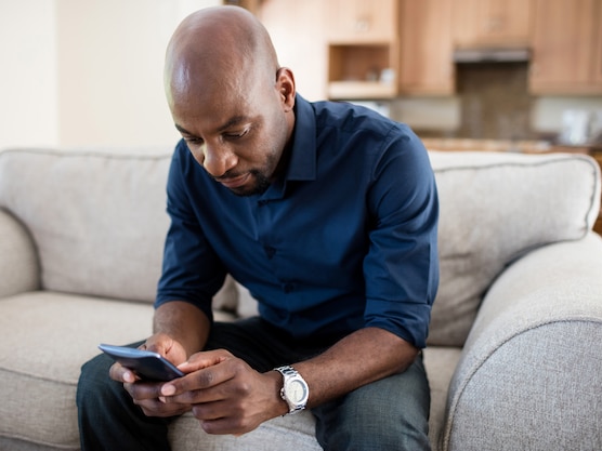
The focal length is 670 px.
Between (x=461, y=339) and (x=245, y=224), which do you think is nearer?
(x=245, y=224)

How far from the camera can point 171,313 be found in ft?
4.54

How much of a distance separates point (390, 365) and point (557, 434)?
29 cm

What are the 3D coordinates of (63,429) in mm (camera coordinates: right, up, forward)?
(-500, -431, 1410)

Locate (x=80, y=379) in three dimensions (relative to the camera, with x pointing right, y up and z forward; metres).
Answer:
(-0.43, -0.30, 1.31)

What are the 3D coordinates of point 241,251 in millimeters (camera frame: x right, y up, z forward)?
(-128, -56, 1452)

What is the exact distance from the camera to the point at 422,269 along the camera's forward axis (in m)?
1.23

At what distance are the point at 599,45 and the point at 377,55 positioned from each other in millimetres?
1689

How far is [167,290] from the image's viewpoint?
146cm

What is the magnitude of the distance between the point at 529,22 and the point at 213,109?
4.28 m

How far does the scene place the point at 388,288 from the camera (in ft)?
3.99

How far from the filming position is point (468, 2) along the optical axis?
16.2 feet

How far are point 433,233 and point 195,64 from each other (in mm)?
532

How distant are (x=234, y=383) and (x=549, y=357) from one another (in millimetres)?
501

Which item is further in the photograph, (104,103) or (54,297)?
(104,103)

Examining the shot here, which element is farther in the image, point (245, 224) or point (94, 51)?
point (94, 51)

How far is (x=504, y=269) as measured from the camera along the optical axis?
1.66m

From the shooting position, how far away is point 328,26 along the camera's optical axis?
5.28m

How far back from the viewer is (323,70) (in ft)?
17.4

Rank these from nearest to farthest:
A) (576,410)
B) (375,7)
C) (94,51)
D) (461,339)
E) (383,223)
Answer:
(576,410)
(383,223)
(461,339)
(94,51)
(375,7)

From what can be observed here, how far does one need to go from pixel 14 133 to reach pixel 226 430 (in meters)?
3.13

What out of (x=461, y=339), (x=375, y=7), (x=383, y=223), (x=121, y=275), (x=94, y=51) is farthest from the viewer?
(x=375, y=7)

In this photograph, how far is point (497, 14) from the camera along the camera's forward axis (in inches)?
192
